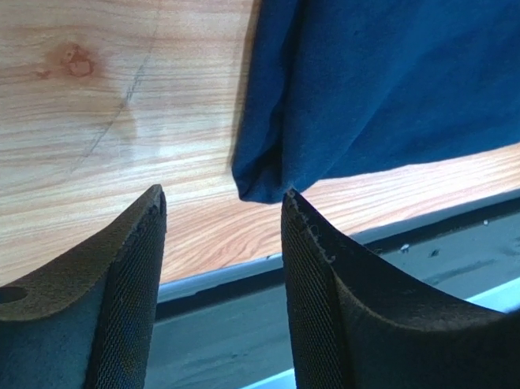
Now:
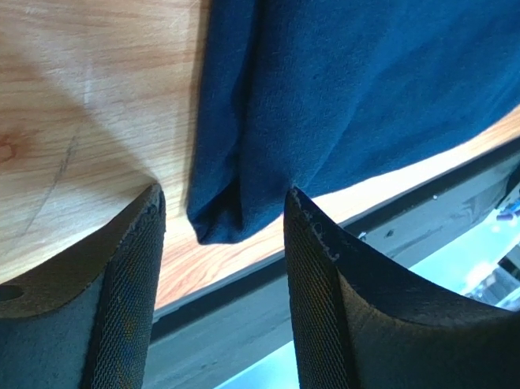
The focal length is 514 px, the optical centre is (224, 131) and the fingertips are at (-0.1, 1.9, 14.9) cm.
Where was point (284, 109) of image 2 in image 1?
[326, 62]
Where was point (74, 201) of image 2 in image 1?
[134, 132]
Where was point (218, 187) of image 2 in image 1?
[263, 145]
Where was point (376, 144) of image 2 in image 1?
[417, 128]
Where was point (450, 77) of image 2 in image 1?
[494, 69]
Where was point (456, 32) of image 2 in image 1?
[501, 24]
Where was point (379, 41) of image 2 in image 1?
[419, 9]
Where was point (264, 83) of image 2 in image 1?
[310, 33]
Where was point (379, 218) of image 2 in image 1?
[424, 234]
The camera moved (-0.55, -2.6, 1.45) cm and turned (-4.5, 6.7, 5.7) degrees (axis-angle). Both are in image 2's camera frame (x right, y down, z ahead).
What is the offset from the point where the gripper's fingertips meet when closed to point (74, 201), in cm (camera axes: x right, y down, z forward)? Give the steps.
Match in image 1: (134, 132)
Lens distortion: small
Without the rotation = (134, 132) rotated by (4.5, -6.7, -5.7) degrees = (69, 103)
Parallax in y = 103 - 201 = -98 px
Pixels from centre = 103 - 131 = -28 px
Depth = (focal length * move down - pixels from centre * move ahead) / parallax = (514 * (-2.6) - (-28) * 1.45) / (-98) = (-1336.4 - (-40.6)) / (-98) = -1295.8 / (-98) = 13.2 cm
Right of the camera = (x - centre x) * depth / focal length = (74 - 224) * 13.2 / 514 = -3.9 cm
Down from the camera = (y - centre y) * depth / focal length = (201 - 131) * 13.2 / 514 = 1.8 cm
Offset = (right, down, depth) - fingertips = (-3.9, 1.8, 13.2) - (-0.1, 1.9, 14.9) = (-3.8, -0.1, -1.7) cm
Would closing now pinch that exact spot? maybe
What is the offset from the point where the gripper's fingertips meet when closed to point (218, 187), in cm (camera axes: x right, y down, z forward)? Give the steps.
Match in image 1: (263, 145)
Lens distortion: small
Without the rotation = (263, 145) rotated by (4.5, -6.7, -5.7) degrees = (202, 104)
Parallax in y = 104 - 187 = -83 px
Pixels from centre = 104 - 131 = -27 px
Depth = (focal length * move down - pixels from centre * move ahead) / parallax = (514 * (-2.6) - (-27) * 1.45) / (-83) = (-1336.4 - (-39.15)) / (-83) = -1297.25 / (-83) = 15.6 cm
Right of the camera = (x - centre x) * depth / focal length = (218 - 224) * 15.6 / 514 = -0.2 cm
Down from the camera = (y - centre y) * depth / focal length = (187 - 131) * 15.6 / 514 = 1.7 cm
Offset = (right, down, depth) - fingertips = (-0.2, 1.7, 15.6) - (-0.1, 1.9, 14.9) = (-0.1, -0.2, 0.7) cm
Would closing now pinch that exact spot? maybe
